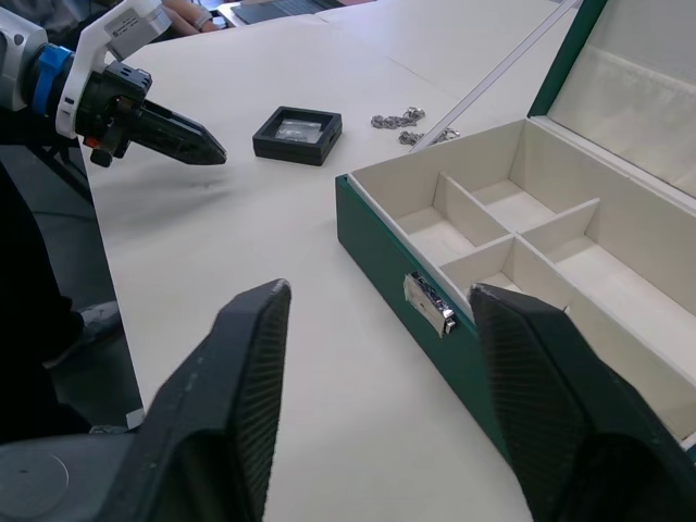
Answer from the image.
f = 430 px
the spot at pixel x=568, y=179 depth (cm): 31.9
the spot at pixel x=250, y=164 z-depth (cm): 39.6
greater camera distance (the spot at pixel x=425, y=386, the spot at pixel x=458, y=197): spot at pixel x=458, y=197
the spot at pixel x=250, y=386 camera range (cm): 6.4
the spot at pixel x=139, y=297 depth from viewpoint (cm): 28.7
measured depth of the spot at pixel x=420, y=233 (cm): 32.2
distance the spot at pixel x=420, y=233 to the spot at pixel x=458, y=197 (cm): 3.8
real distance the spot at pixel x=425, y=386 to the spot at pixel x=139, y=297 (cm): 19.7
